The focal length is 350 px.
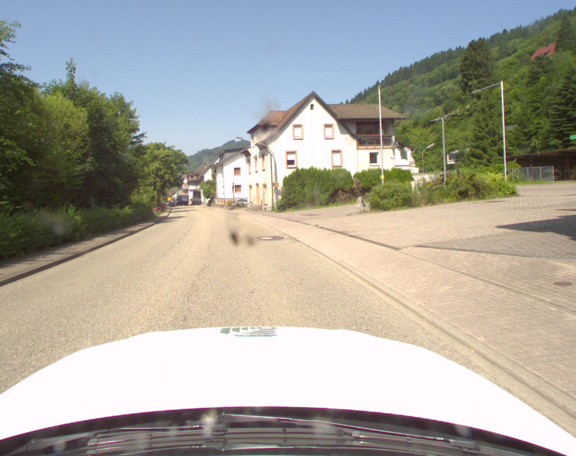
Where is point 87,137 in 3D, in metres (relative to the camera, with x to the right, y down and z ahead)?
(-12.19, -5.38, 19.32)

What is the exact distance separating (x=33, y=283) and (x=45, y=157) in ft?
35.1

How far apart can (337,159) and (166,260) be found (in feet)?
102

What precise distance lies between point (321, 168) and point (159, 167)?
85.6 feet

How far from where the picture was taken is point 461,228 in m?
10.7

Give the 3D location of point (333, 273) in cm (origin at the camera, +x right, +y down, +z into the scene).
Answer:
(84, 86, 723)

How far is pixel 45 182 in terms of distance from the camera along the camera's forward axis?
518 inches

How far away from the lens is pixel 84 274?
733 cm

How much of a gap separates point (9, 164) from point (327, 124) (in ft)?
97.7

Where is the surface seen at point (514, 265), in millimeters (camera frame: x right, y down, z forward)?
(3618, 563, 6285)

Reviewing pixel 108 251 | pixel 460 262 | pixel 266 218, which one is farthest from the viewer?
pixel 266 218

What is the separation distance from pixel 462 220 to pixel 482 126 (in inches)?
2668

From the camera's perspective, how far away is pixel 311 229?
14.9 metres

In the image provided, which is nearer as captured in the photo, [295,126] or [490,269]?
[490,269]

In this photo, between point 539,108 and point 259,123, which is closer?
point 259,123

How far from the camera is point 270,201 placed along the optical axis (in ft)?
116

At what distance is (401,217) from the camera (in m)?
15.5

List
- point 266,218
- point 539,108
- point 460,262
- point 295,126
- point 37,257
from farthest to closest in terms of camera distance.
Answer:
point 539,108 > point 295,126 > point 266,218 > point 37,257 > point 460,262

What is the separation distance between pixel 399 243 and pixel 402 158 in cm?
4857

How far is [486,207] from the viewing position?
15.6 m

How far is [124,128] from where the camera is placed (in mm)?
21886

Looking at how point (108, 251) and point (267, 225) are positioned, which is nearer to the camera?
point (108, 251)

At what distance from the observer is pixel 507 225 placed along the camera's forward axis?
10422 millimetres
